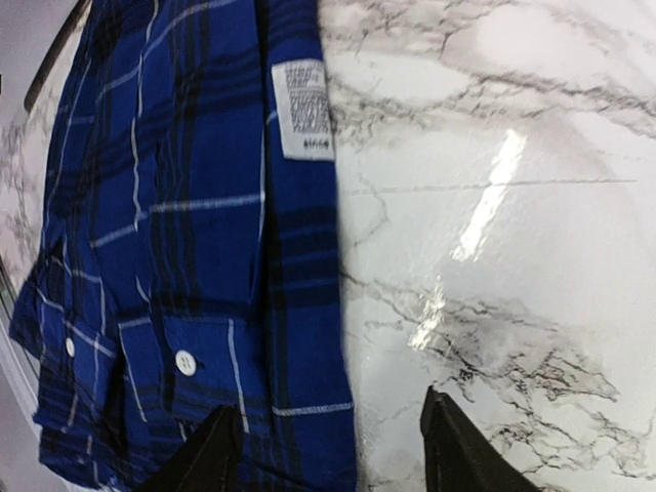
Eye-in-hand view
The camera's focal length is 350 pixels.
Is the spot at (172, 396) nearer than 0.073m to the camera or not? no
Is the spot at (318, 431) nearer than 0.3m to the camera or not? yes
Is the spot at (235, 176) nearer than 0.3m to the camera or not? yes
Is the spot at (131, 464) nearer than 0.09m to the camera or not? no
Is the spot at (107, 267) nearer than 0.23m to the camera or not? yes
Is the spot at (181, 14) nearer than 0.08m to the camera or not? no
